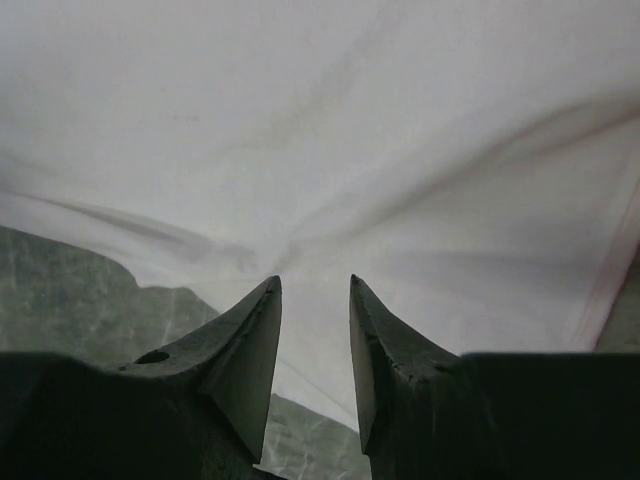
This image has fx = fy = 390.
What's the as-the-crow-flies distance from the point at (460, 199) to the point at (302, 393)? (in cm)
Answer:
16.5
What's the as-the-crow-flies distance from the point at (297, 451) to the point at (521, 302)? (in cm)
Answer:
19.3
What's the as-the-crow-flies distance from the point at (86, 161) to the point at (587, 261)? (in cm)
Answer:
32.2
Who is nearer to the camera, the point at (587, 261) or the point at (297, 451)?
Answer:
point at (587, 261)
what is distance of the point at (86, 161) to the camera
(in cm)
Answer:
28.8
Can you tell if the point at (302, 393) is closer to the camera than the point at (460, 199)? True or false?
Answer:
false
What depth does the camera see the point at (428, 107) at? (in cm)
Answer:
17.8
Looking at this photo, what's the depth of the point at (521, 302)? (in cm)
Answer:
18.4
